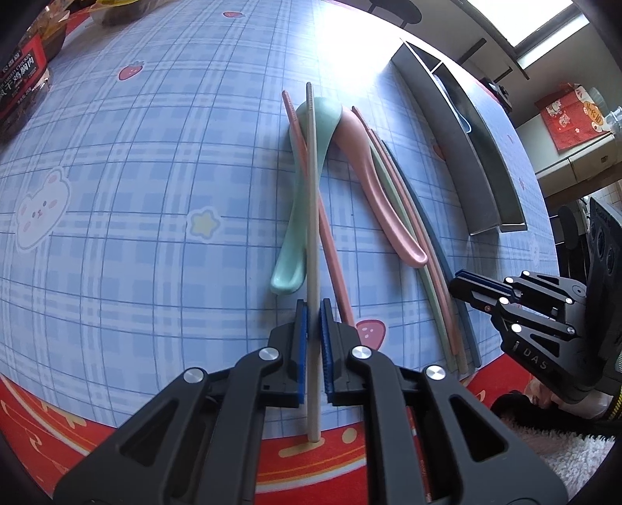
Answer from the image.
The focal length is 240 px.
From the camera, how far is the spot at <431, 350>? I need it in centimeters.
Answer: 15.5
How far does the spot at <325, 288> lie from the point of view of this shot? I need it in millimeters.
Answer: 138
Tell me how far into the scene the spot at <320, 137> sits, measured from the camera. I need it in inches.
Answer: 5.4
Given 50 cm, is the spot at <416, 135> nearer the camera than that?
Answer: Yep
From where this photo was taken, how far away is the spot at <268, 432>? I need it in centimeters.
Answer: 10.6
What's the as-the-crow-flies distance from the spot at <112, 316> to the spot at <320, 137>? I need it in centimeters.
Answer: 16.2
